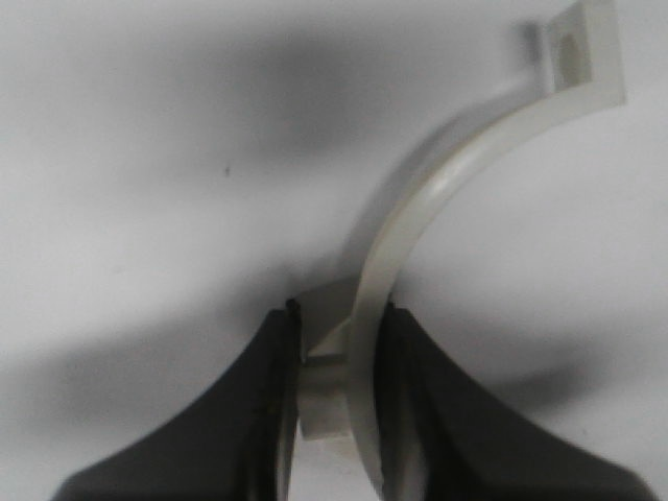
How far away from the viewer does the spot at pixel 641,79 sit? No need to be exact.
From the viewpoint of this photo, the spot at pixel 641,79 is 13 centimetres away.

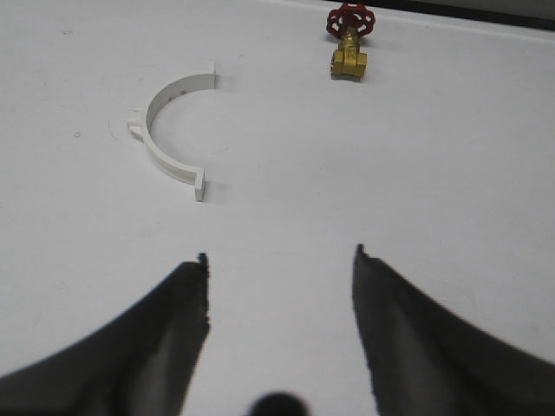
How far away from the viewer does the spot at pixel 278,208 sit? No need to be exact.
From the viewpoint of this photo, the spot at pixel 278,208 is 37 centimetres away.

